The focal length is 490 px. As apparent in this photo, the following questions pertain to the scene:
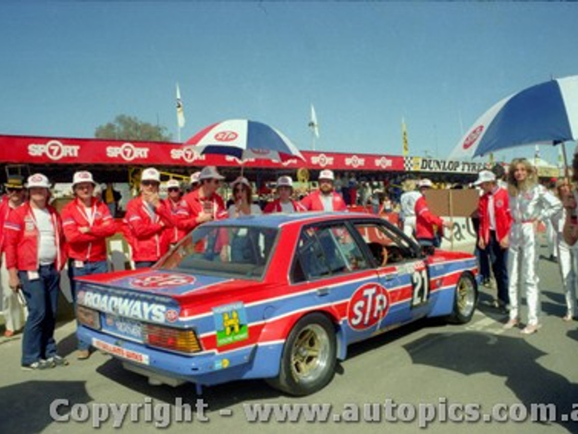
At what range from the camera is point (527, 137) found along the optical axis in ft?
12.8

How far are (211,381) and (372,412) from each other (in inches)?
47.6

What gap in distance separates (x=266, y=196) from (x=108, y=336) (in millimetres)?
26293

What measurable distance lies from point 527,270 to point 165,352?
4.08 m

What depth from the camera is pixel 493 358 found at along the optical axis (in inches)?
185

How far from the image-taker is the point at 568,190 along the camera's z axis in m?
4.41

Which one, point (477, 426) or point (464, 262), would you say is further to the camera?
point (464, 262)

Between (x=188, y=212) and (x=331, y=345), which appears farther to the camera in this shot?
(x=188, y=212)

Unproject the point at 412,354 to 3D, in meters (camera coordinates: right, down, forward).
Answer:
(1.22, 1.36, 4.85)

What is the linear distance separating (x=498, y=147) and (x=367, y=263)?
5.01 feet

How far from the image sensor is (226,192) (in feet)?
76.9

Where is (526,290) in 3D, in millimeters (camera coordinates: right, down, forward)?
(2656, 817, 5468)

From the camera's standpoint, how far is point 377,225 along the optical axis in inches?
203

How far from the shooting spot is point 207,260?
169 inches

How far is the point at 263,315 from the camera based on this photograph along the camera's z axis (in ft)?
11.8

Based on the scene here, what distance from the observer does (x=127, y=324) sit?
369 centimetres

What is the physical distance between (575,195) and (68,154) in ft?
53.7

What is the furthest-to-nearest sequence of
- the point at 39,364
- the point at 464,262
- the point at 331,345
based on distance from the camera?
the point at 464,262 > the point at 39,364 > the point at 331,345

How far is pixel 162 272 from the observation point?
432cm

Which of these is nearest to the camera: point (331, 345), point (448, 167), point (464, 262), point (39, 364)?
point (331, 345)

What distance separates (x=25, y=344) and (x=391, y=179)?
30962 millimetres

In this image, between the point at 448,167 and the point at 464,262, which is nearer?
the point at 464,262

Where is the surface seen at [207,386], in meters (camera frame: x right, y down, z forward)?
(-0.67, 1.40, 4.09)
